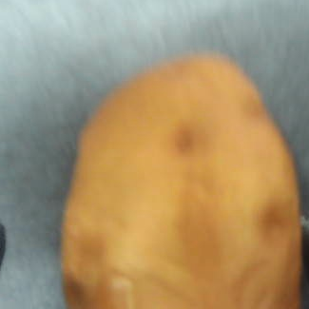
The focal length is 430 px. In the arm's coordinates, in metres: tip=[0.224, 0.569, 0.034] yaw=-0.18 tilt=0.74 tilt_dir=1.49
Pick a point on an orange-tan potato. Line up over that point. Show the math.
Orange-tan potato: at (182, 226)
Going straight down, the gripper lands at: (159, 230)
Offset right in the picture ≈ 0.008 m
Offset up in the picture ≈ -0.007 m
Picture right, in the arm's axes = (cos(yaw), sin(yaw)) = (cos(-0.18), sin(-0.18)) = (0.984, -0.179)
Picture up, in the arm's axes = (-sin(yaw), cos(yaw)) = (0.179, 0.984)
Move = offset right × picture right + offset up × picture up = 0.008 × (0.984, -0.179) + (-0.007) × (0.179, 0.984) = (0.007, -0.008) m
Target = tip + move = (0.224, 0.569) + (0.007, -0.008) = (0.231, 0.561) m
Distance to move = √(0.007² + (-0.008)²) = 0.011 m
Lined up to begin with (within 0.02 m)? 0.011 < 0.02, so yes
